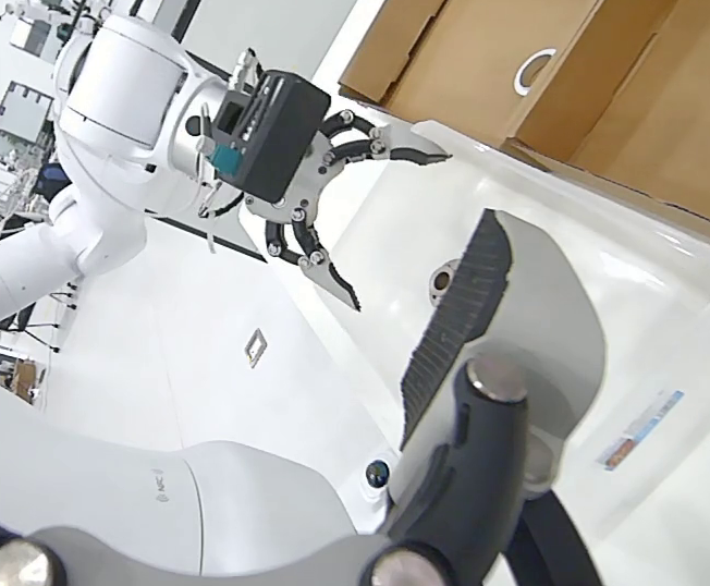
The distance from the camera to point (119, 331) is 368.5 centimetres.
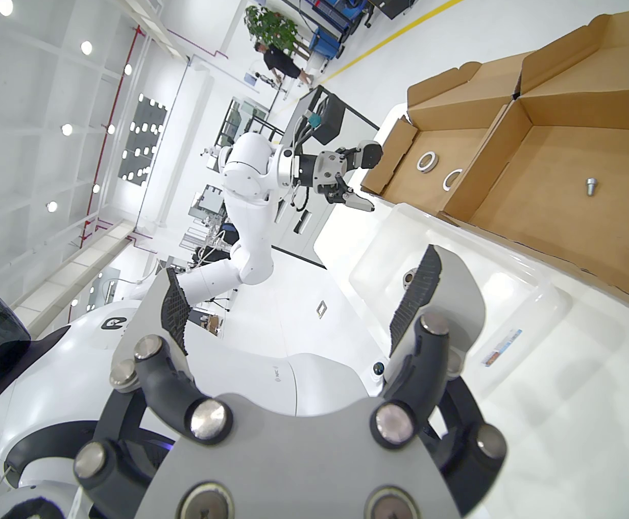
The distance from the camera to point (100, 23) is 351.7 centimetres.
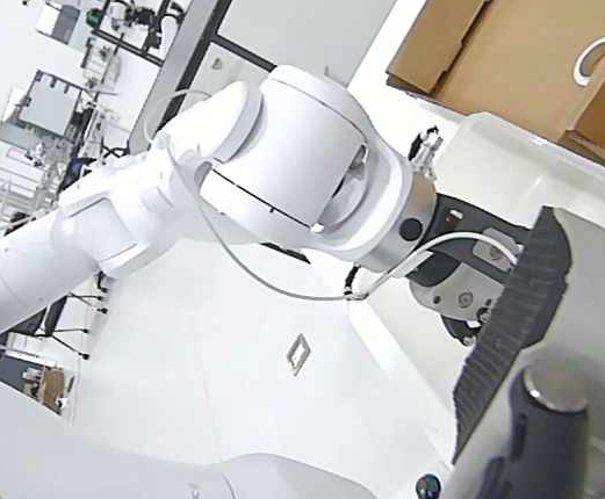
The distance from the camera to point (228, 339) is 286.5 centimetres.
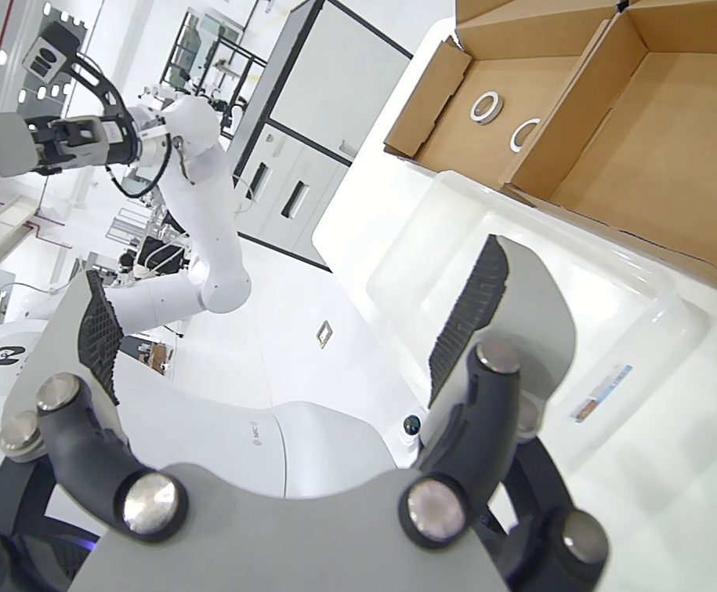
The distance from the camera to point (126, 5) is 411.4 centimetres.
